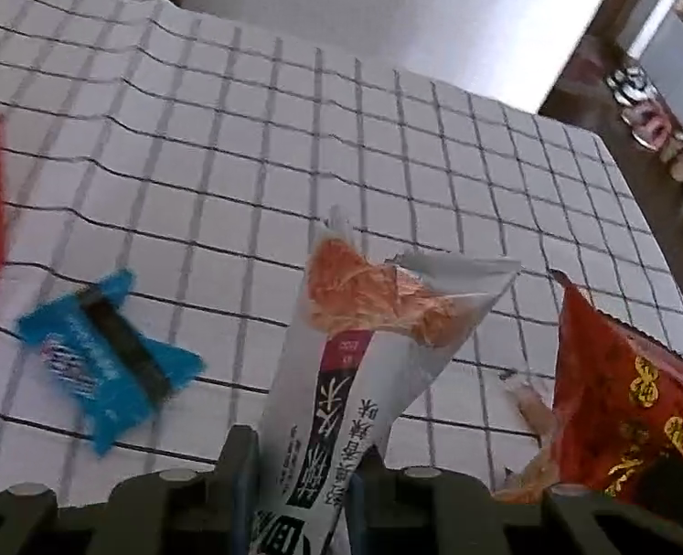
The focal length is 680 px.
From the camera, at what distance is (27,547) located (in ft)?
0.248

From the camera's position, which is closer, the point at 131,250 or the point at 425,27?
the point at 131,250

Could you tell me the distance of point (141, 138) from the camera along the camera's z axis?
455 millimetres

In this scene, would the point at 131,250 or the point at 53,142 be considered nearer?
the point at 131,250

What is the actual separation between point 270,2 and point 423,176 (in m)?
0.841

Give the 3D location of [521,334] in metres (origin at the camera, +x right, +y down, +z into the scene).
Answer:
(0.124, 0.039, 0.459)

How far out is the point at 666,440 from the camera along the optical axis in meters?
0.164

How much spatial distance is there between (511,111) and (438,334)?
556 mm

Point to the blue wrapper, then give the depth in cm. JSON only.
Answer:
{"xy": [109, 360], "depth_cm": 30.3}

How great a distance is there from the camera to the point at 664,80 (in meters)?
2.700

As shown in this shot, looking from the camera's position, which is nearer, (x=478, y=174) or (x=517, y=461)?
(x=517, y=461)

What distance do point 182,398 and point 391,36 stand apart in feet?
3.621

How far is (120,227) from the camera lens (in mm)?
400

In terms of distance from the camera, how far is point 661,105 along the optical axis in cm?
260.1

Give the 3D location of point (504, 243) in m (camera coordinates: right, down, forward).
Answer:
(0.125, -0.026, 0.515)

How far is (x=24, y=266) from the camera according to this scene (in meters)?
0.355

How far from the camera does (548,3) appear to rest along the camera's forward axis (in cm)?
123.4

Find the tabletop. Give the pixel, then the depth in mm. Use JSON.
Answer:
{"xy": [396, 109], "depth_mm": 584}

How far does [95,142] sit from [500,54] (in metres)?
1.084

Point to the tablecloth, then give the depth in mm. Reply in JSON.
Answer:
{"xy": [305, 127], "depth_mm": 524}

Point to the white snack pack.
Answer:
(378,337)
